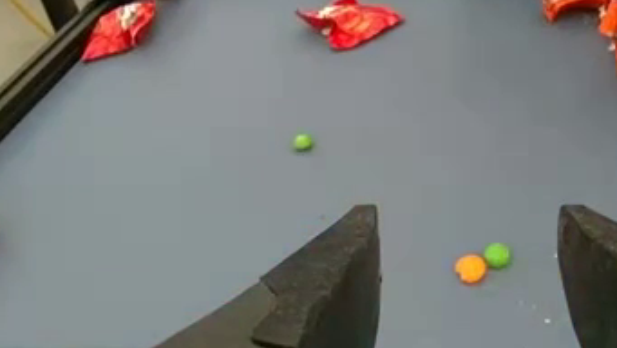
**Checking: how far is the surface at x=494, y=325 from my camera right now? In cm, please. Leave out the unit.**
28.9

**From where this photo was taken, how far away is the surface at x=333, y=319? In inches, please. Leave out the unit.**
2.9

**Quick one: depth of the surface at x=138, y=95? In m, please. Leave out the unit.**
0.489

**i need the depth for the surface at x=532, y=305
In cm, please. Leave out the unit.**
29.4

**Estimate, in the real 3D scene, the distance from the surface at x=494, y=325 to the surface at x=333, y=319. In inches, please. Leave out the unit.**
9.5

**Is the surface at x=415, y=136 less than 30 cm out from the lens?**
No

